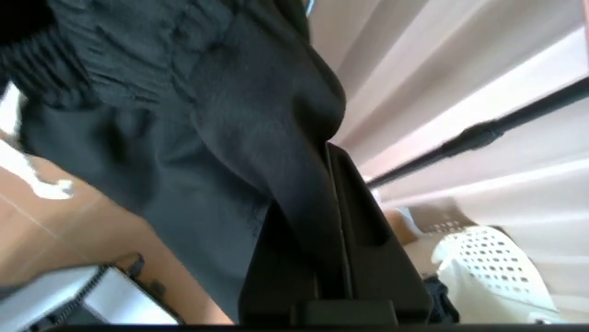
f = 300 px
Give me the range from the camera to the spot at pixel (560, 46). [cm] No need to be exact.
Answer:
I'd estimate 44 centimeters.
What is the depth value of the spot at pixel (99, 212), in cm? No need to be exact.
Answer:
102 centimeters, roughly.
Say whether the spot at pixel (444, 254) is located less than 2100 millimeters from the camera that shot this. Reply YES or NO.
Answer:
YES
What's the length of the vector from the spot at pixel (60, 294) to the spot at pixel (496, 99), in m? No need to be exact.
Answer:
Around 1.08 meters, point to point.
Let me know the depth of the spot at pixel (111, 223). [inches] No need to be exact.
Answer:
Looks like 40 inches.
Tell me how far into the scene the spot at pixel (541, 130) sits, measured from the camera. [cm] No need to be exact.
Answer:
It's about 60 centimeters away.
